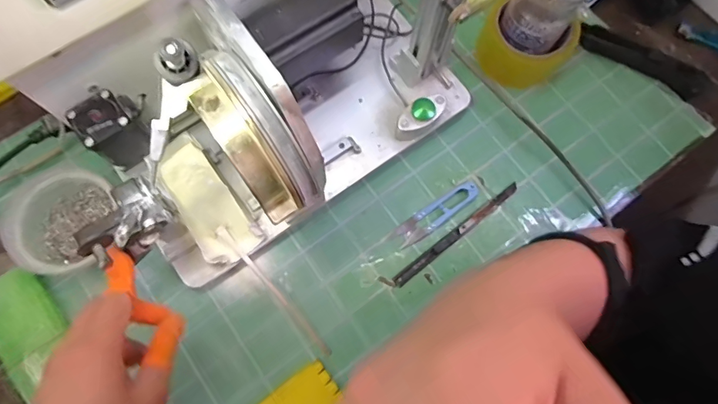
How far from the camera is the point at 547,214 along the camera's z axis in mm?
458

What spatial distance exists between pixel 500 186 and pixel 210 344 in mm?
331

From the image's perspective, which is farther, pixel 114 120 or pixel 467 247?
pixel 467 247

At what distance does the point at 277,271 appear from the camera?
1.416ft

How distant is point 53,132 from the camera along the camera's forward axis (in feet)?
1.369

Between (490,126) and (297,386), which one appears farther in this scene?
(490,126)

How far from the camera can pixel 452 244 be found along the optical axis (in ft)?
1.457

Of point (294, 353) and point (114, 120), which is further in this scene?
point (294, 353)

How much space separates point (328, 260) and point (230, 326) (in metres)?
0.113

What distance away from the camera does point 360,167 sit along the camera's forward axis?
44.8 cm

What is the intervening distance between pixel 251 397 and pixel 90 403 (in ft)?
0.564

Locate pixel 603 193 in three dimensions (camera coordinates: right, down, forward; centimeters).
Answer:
(26.2, -0.9, 46.9)

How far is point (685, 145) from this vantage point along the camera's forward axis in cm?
48.2

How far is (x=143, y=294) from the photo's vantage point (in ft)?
1.382

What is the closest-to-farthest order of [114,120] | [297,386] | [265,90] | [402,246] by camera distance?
[265,90], [114,120], [297,386], [402,246]

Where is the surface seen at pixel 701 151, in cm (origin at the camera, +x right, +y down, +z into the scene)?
(45.9, -6.8, 58.9)

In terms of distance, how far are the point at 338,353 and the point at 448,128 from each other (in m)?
0.263

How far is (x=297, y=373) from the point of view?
1.324 ft

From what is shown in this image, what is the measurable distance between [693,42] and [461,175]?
329 millimetres

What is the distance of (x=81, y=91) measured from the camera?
35.9cm

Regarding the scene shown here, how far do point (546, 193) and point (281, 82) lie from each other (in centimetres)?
32.5

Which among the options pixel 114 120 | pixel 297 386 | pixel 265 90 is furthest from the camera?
pixel 297 386

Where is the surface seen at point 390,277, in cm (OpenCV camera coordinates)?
(3.1, 7.6, 43.6)
